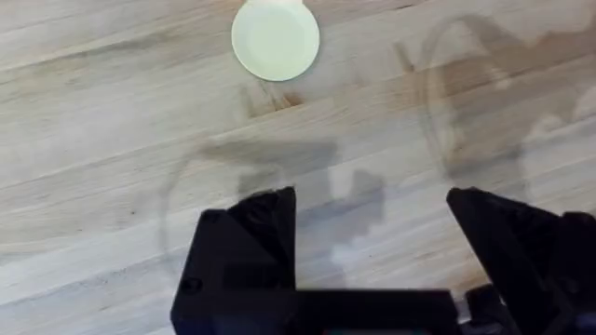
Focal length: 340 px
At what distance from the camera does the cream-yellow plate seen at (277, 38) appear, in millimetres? around 446 millimetres
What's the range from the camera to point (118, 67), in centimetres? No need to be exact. around 43 centimetres
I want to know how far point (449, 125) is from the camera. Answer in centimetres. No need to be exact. around 48 centimetres
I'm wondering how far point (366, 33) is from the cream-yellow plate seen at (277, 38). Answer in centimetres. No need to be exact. around 12 centimetres
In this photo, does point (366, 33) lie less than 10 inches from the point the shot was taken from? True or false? false
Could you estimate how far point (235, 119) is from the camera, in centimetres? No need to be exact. around 45 centimetres
